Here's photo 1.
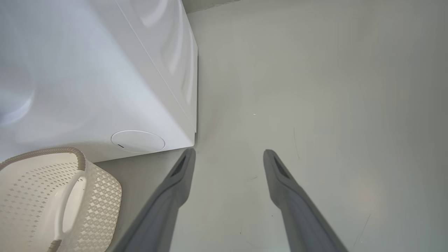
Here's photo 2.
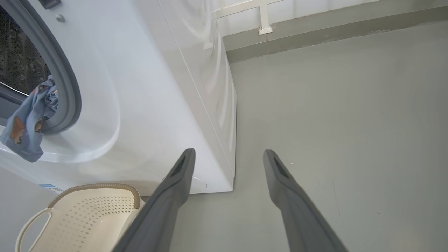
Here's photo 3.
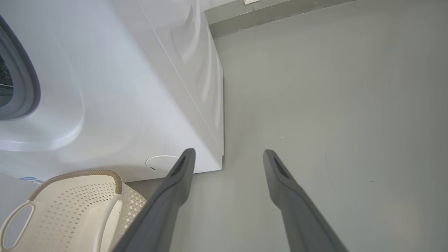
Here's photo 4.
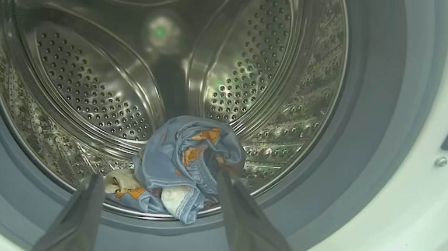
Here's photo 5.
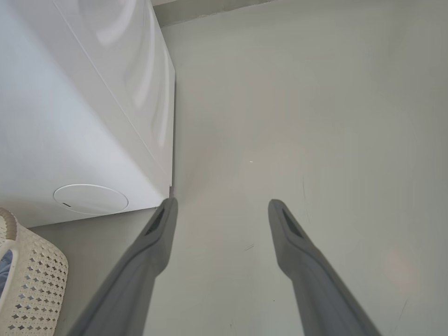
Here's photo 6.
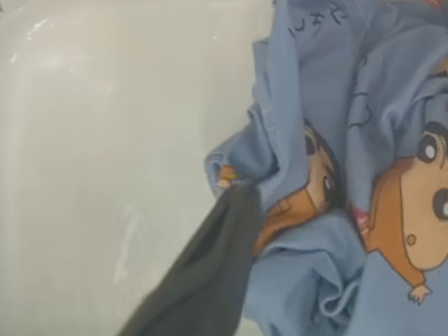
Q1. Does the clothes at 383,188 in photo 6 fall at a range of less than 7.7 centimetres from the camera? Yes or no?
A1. No

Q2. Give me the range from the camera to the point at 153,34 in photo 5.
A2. 44.6 centimetres

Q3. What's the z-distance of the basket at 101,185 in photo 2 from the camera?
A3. 40.5 centimetres

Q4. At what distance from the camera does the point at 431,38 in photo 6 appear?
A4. 15.3 centimetres

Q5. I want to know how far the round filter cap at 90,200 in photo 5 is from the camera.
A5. 35.0 centimetres

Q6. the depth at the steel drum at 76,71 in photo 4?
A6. 46.7 centimetres

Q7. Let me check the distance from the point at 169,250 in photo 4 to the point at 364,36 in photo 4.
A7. 23.6 centimetres

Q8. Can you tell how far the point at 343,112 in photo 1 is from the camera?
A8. 37.8 centimetres

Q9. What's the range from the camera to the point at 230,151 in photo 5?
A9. 44.8 centimetres

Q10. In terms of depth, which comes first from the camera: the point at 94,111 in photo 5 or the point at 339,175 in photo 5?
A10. The point at 94,111 in photo 5

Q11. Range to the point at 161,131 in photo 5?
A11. 40.3 centimetres

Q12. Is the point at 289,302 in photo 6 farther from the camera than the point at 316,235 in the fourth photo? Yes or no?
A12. No

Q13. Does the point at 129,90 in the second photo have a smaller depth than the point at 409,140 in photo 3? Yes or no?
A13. Yes

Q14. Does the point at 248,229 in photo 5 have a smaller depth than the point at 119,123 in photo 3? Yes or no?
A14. No

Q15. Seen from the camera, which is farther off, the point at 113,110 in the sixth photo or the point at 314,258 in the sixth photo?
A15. The point at 113,110 in the sixth photo

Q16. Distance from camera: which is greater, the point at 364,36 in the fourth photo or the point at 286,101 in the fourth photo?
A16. The point at 286,101 in the fourth photo

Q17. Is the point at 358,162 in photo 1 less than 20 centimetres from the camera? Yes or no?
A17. No

